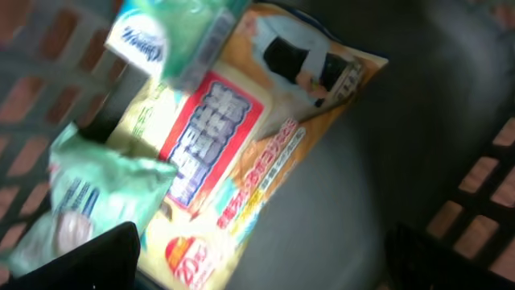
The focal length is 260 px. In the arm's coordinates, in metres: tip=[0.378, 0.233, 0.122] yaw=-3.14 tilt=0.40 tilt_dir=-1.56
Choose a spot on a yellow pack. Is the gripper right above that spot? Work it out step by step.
Yellow pack: at (265, 153)
Spot straight below the gripper: (258, 195)
Offset right in the image ≈ 0.004 m
Offset up in the image ≈ 0.026 m
Image right, in the arm's axes = (cos(yaw), sin(yaw)) = (cos(-3.14), sin(-3.14)) = (-1.000, -0.002)
Image up, in the arm's axes = (-sin(yaw), cos(yaw)) = (0.002, -1.000)
Move = offset right × image right + offset up × image up = 0.004 × (-1.000, -0.002) + 0.026 × (0.002, -1.000) = (-0.004, -0.026) m
Goal = tip + move = (0.378, 0.233) + (-0.004, -0.026) = (0.374, 0.207) m
Length of the move = √((-0.004)² + (-0.026)²) = 0.026 m
Lined up (within 0.02 m)? 0.026 ≥ 0.02, so no
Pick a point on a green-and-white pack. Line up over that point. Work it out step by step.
Green-and-white pack: at (161, 32)
Spot straight below the gripper: (258, 195)
Offset right in the image ≈ -0.046 m
Offset up in the image ≈ 0.084 m
Image right, in the arm's axes = (cos(yaw), sin(yaw)) = (cos(-3.14), sin(-3.14)) = (-1.000, -0.002)
Image up, in the arm's axes = (-sin(yaw), cos(yaw)) = (0.002, -1.000)
Move = offset right × image right + offset up × image up = -0.046 × (-1.000, -0.002) + 0.084 × (0.002, -1.000) = (0.046, -0.084) m
Goal = tip + move = (0.378, 0.233) + (0.046, -0.084) = (0.424, 0.149) m
Length of the move = √(0.046² + (-0.084)²) = 0.096 m
Lined up to begin with (within 0.02 m)? 0.096 ≥ 0.02, so no
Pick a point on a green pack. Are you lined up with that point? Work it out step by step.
Green pack: at (88, 185)
Spot straight below the gripper: (258, 195)
Offset right in the image ≈ -0.098 m
Offset up in the image ≈ 0.006 m
Image right, in the arm's axes = (cos(yaw), sin(yaw)) = (cos(-3.14), sin(-3.14)) = (-1.000, -0.002)
Image up, in the arm's axes = (-sin(yaw), cos(yaw)) = (0.002, -1.000)
Move = offset right × image right + offset up × image up = -0.098 × (-1.000, -0.002) + 0.006 × (0.002, -1.000) = (0.098, -0.006) m
Goal = tip + move = (0.378, 0.233) + (0.098, -0.006) = (0.476, 0.227) m
Length of the move = √(0.098² + (-0.006)²) = 0.098 m
Lined up (within 0.02 m)? 0.098 ≥ 0.02, so no
